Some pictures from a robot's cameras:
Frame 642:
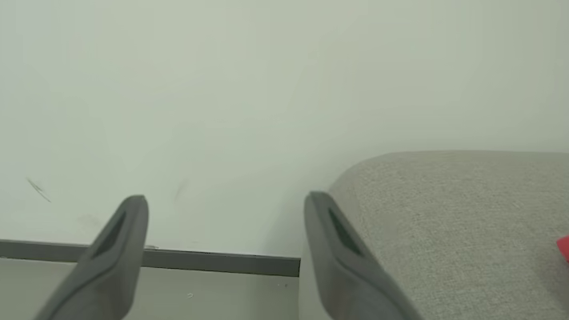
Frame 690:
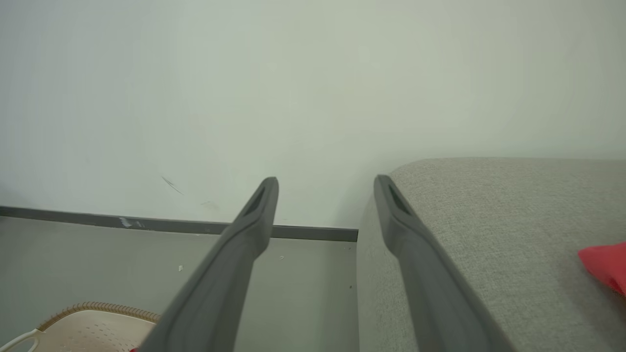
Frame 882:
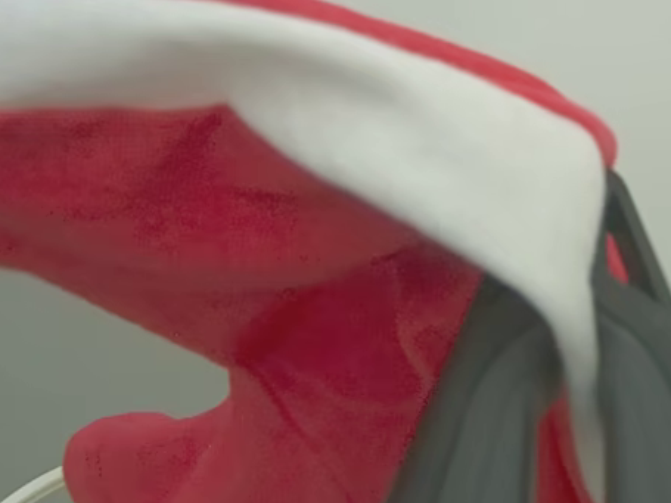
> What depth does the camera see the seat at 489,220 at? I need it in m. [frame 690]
about 0.221 meters
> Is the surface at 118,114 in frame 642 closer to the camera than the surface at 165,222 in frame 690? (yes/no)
yes
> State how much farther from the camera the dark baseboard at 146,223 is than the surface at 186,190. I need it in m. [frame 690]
about 0.088 meters
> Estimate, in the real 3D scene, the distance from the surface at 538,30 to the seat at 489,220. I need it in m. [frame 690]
about 0.296 meters
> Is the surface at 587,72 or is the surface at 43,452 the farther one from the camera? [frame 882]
the surface at 43,452
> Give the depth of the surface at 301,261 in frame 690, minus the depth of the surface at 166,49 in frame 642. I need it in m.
0.092 meters
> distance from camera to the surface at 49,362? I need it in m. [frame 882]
about 0.801 meters
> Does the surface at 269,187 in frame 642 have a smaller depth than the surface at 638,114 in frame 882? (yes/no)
no
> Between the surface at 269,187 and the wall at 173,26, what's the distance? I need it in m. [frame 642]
about 0.272 meters
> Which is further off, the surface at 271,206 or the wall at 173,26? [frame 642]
the surface at 271,206
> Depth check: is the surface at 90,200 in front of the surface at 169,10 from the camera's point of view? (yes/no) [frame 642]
no
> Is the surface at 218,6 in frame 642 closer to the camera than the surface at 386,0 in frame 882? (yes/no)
yes
